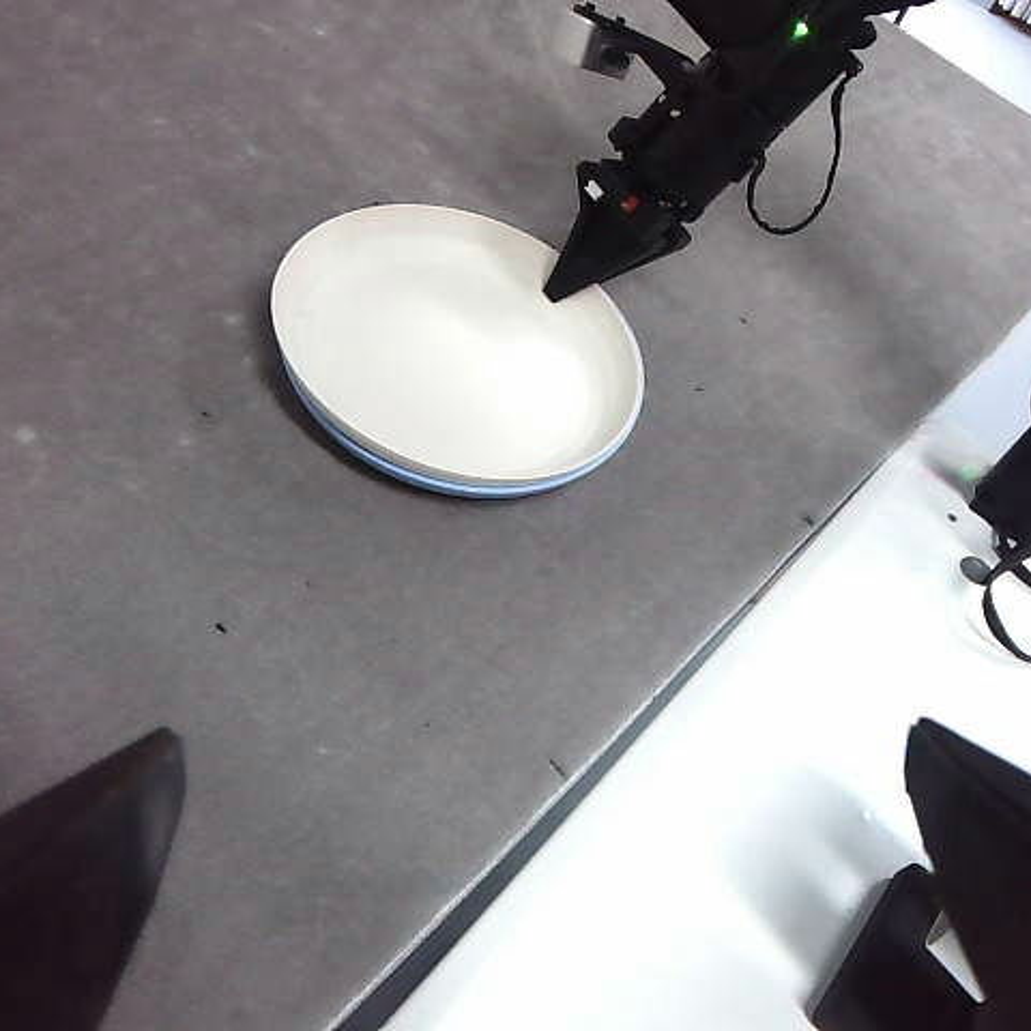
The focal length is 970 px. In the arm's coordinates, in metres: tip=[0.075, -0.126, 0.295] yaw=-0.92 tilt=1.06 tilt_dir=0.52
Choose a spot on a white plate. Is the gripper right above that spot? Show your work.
White plate: at (419, 334)
Spot straight below the gripper: below the picture
Gap right in the picture ≈ -0.017 m
Gap up in the picture ≈ 0.372 m
Picture right, in the arm's axes = (cos(yaw), sin(yaw)) = (cos(-0.92), sin(-0.92)) = (0.606, -0.796)
Picture up, in the arm's axes = (-sin(yaw), cos(yaw)) = (0.796, 0.606)
Move = gap right * picture right + gap up * picture up = -0.017 * (0.606, -0.796) + 0.372 * (0.796, 0.606) = (0.286, 0.239) m
Target = tip + move = (0.075, -0.126) + (0.286, 0.239) = (0.361, 0.113) m
Length of the move = sqrt(0.286^2 + 0.239^2) = 0.373 m
Lined up (within 0.02 m)? 0.373 >= 0.02, so no
